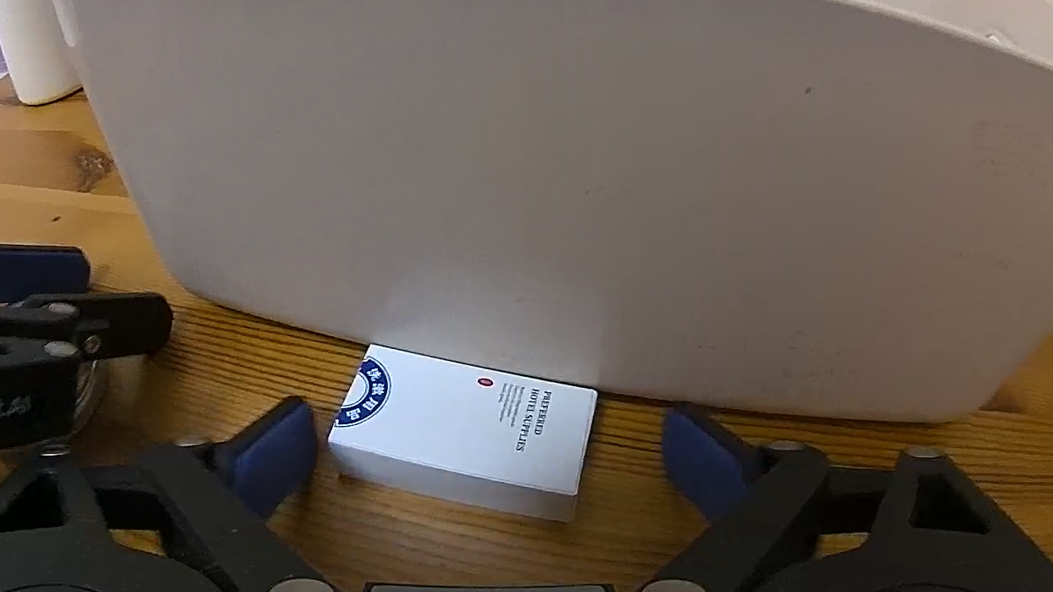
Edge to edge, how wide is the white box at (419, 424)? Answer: 3.4 cm
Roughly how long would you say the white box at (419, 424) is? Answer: 5.9 cm
